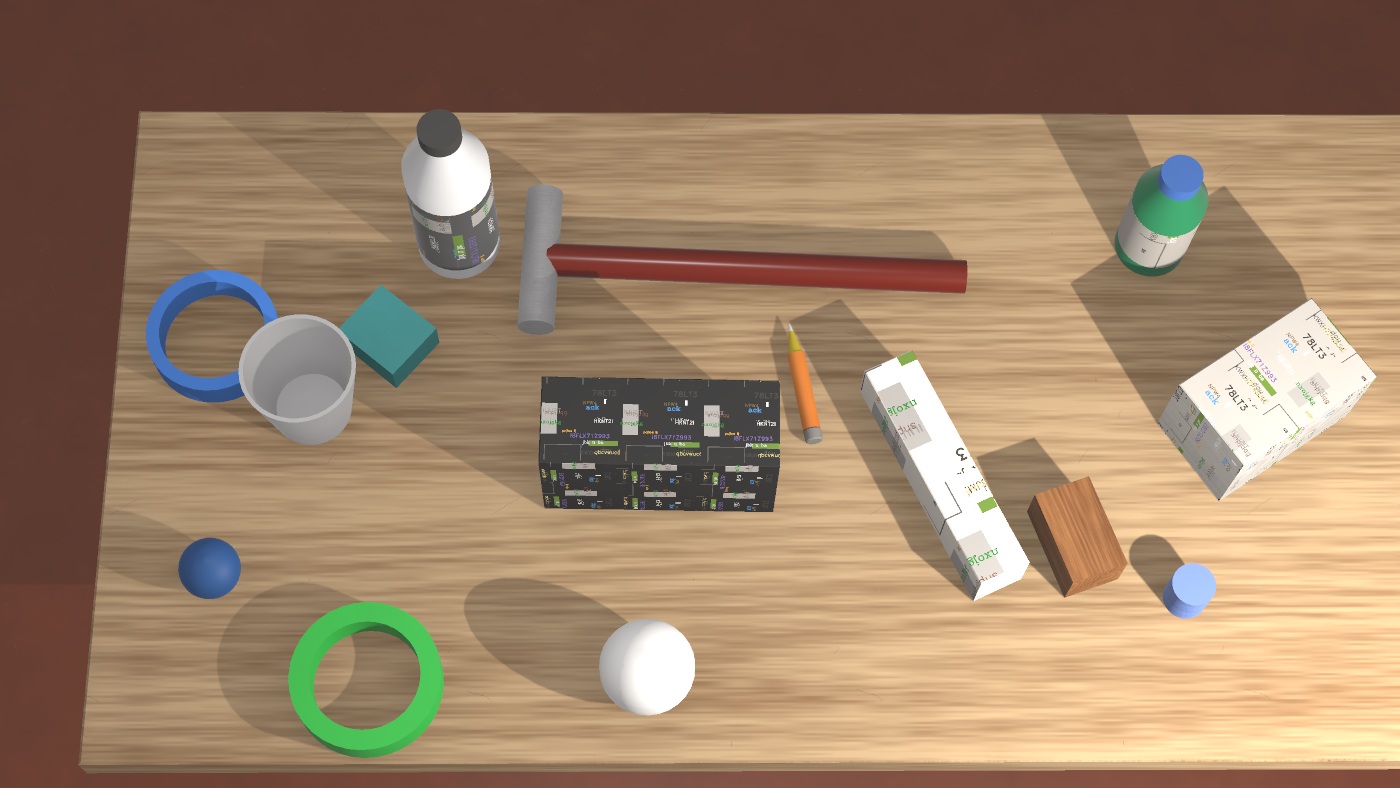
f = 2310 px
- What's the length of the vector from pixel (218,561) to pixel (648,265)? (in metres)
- 0.38 metres
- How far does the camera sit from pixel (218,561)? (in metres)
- 1.59 metres
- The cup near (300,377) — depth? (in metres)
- 1.68 metres
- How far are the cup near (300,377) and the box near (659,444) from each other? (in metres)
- 0.29 metres
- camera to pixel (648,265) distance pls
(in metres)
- 1.70 metres
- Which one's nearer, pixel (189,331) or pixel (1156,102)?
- pixel (189,331)
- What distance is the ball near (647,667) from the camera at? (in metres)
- 1.55 metres
